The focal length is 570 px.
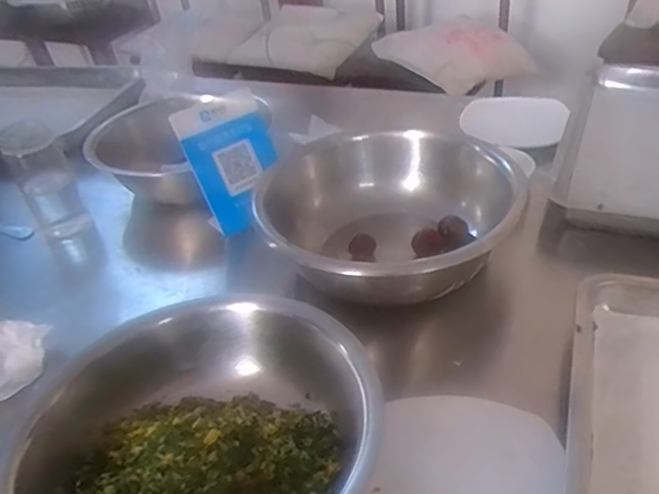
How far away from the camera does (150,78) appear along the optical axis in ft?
3.30

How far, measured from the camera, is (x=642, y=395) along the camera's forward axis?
0.50 metres

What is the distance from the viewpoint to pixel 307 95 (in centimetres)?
124.3

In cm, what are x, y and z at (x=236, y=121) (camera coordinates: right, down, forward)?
(-12.2, -16.6, 78.2)

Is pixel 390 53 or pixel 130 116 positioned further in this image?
pixel 390 53

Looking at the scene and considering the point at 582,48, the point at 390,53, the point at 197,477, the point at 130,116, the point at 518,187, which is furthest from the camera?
the point at 582,48

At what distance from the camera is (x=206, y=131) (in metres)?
0.77

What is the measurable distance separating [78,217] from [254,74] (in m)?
1.06

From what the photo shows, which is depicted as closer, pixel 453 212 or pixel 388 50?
pixel 453 212

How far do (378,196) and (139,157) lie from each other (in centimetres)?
52.5

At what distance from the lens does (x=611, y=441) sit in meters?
0.46

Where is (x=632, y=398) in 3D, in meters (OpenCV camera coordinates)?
(0.278, 0.139, 0.496)

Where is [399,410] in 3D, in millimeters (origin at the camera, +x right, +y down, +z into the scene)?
(63, 148, 500)

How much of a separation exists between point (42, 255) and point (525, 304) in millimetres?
679

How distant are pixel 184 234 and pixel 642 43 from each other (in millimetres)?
1743

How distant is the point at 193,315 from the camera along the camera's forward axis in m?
0.55

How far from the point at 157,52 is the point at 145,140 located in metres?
0.15

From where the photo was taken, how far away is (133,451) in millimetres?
462

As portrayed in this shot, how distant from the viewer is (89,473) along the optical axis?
0.47 meters

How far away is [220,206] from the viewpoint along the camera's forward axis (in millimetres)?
803

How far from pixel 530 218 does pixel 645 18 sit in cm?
151.8

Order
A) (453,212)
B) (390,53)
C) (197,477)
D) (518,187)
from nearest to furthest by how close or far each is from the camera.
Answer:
1. (197,477)
2. (518,187)
3. (453,212)
4. (390,53)

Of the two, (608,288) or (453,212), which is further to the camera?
(453,212)
